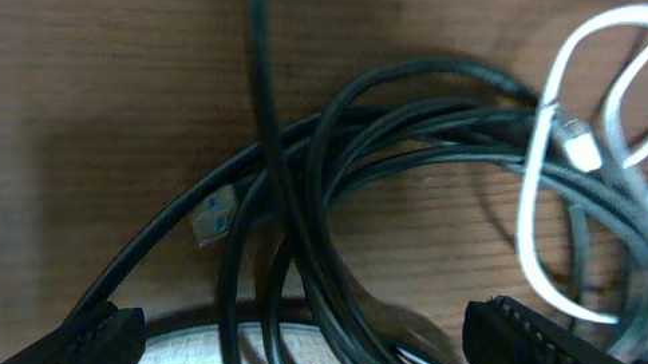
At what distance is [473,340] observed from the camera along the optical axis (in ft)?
0.31

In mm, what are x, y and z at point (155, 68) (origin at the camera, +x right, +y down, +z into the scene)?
(-43, -29, 109)

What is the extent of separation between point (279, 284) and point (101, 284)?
4.5 cm

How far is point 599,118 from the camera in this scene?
0.490 ft

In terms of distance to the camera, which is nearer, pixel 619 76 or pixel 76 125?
pixel 76 125

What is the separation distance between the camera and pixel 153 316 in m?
0.11

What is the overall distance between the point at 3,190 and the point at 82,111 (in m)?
0.03

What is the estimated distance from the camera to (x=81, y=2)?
103 mm

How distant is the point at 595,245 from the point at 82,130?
163 mm

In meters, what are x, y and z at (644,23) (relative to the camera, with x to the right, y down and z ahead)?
(0.110, -0.055, 0.153)

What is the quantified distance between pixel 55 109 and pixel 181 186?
0.04 m

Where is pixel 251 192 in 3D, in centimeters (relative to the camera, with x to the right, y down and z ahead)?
(-1.9, 0.3, 11.2)

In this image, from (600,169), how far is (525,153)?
3.3 cm

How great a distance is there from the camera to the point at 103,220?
10.7 centimetres

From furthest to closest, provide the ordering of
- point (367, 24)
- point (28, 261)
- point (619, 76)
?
point (619, 76), point (367, 24), point (28, 261)

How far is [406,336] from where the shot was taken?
0.435ft

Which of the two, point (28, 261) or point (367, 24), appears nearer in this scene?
point (28, 261)

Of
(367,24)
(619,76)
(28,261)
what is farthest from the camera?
(619,76)

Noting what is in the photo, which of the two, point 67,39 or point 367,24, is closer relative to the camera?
point 67,39

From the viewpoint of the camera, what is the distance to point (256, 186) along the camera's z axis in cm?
11.2

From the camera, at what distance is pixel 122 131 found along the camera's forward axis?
10.7 cm

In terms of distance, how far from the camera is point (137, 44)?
0.352ft

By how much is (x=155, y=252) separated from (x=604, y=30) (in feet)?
0.52
